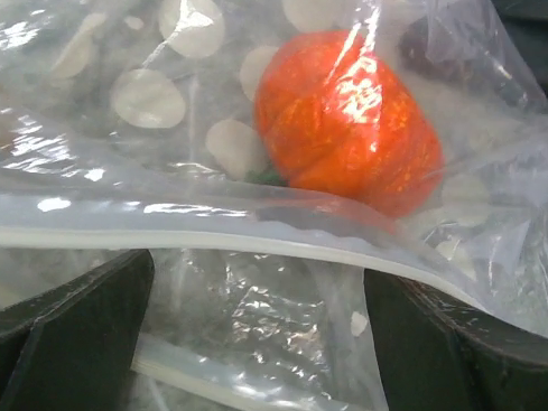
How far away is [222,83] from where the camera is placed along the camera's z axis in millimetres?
196

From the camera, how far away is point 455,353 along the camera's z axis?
0.080 m

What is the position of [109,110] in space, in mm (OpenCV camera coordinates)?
(-62, -36, 165)

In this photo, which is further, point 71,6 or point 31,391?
point 71,6

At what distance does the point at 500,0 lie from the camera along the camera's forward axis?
16.5cm

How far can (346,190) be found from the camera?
14.6cm

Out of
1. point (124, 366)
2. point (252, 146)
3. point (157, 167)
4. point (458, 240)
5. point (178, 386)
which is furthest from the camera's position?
point (458, 240)

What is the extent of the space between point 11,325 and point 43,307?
1.2cm

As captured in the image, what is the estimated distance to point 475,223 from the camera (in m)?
0.242

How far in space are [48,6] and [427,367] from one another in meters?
0.179

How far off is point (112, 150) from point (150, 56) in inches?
1.87

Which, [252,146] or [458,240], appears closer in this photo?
[252,146]

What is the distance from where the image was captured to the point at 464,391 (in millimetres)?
75

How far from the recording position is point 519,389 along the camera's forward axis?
2.37 inches

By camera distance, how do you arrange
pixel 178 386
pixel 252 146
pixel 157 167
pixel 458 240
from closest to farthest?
1. pixel 178 386
2. pixel 157 167
3. pixel 252 146
4. pixel 458 240

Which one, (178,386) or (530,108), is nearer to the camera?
(178,386)

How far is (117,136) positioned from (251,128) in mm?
59

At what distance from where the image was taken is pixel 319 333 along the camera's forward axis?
179mm

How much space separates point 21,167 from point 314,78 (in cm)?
10.0

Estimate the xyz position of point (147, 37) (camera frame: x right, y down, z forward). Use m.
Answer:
(-0.053, -0.071, 0.184)

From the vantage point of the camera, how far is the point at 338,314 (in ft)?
0.613

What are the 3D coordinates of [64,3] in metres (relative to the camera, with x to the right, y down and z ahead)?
(-0.082, -0.079, 0.170)

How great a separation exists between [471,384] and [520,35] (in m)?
0.141
